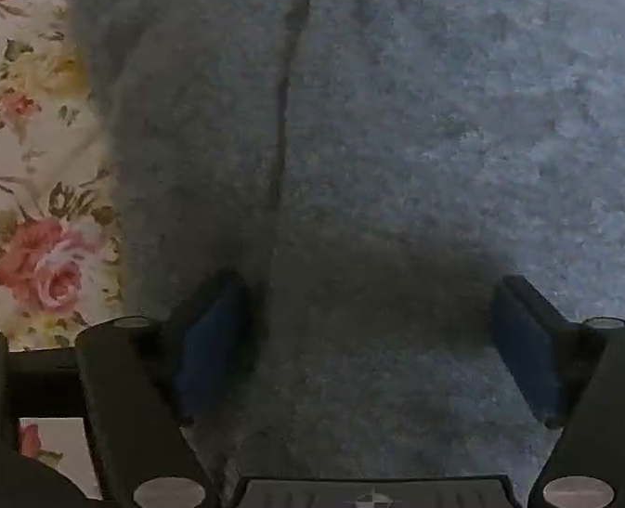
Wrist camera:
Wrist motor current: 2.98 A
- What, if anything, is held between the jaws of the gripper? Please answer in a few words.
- Nothing is being held
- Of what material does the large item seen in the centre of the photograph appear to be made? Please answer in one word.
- Fabric
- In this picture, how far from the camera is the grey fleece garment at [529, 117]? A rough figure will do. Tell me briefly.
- About 18 cm.
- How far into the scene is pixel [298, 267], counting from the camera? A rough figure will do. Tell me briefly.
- Depth: 15 cm.
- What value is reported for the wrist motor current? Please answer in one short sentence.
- The wrist motor current is 2.98 A.
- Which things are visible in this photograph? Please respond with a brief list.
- Grey fabric, floral-patterned surface, gripper
